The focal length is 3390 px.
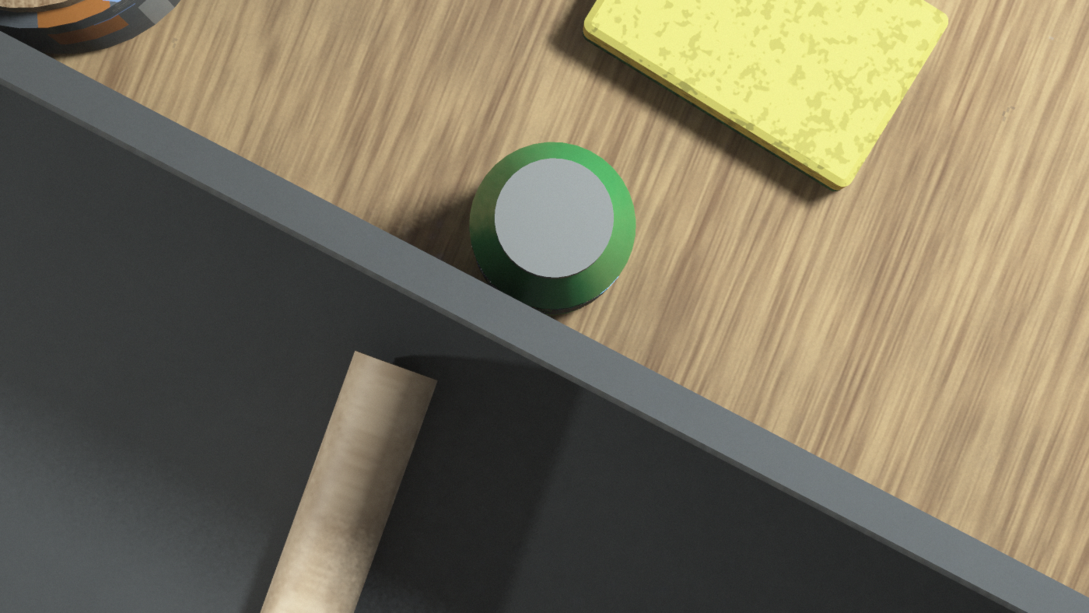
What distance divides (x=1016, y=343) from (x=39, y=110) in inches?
11.43

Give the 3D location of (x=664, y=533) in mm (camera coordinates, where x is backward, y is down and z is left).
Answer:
(-978, 65, -35)

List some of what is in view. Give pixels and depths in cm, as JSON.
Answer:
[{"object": "sponge", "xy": [780, 68], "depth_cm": 95.7}]

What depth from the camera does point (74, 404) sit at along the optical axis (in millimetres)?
977

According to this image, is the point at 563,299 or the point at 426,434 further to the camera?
the point at 426,434

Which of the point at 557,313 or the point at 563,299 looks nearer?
the point at 563,299

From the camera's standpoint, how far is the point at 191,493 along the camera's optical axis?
0.977 metres

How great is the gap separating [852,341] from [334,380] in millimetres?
150

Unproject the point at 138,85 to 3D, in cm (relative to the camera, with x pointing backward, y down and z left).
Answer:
(-98.2, -6.4, 11.8)

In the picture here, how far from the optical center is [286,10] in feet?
3.226

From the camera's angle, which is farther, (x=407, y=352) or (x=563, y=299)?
(x=407, y=352)

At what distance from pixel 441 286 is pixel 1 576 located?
0.226 m

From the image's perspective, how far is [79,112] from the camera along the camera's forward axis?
812 millimetres

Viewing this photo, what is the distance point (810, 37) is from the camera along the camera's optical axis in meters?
0.957

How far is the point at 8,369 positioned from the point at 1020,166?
29.8 centimetres

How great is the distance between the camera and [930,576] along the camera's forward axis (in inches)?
38.50

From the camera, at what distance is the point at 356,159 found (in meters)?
0.982

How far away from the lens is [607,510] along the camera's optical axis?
0.978m
